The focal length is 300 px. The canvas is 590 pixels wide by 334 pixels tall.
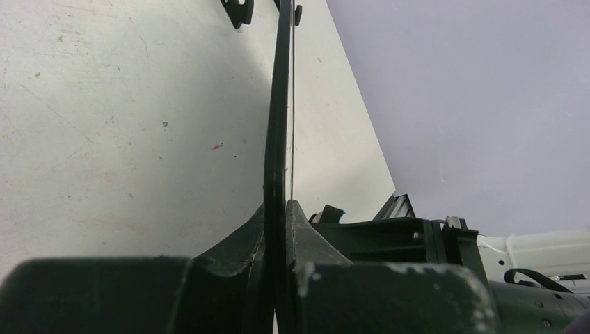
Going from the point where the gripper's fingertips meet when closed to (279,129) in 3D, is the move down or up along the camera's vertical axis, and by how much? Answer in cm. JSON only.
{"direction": "up", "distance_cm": 3.0}

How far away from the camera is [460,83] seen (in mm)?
648

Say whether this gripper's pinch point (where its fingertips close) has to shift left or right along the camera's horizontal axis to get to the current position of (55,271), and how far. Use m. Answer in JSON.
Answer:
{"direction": "left", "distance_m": 0.021}

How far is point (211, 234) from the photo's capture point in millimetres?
257

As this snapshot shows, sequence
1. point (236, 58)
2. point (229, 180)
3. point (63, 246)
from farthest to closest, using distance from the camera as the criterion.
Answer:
point (236, 58)
point (229, 180)
point (63, 246)

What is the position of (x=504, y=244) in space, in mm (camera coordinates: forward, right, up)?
(395, 281, -98)

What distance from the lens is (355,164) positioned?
0.571 metres

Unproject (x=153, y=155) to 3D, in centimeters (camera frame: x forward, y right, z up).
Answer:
(23.3, -10.9, 1.2)

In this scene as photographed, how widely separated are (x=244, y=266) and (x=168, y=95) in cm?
23.2

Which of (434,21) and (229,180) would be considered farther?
(434,21)

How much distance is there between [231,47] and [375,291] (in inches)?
14.58

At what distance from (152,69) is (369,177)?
1.523 ft

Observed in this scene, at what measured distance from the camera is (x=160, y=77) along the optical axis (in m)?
0.260

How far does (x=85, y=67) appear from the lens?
0.687ft

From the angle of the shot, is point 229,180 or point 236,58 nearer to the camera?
point 229,180

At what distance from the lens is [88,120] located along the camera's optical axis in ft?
0.658

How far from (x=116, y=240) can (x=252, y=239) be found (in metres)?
0.147

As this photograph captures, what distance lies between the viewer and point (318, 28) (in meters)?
0.618

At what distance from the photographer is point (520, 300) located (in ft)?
0.499

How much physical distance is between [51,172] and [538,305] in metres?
0.277

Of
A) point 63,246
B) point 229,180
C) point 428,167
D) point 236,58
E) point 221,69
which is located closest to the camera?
point 63,246

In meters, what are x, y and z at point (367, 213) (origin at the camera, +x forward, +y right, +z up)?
(0.550, 0.136, -0.078)

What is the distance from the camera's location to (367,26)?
0.712 metres

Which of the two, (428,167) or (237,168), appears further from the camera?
(428,167)

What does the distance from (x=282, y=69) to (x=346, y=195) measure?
402mm

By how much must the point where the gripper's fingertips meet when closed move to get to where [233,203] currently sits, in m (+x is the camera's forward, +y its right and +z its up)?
(0.139, -0.052, -0.014)

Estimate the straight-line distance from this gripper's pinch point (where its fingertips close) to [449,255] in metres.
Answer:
0.103
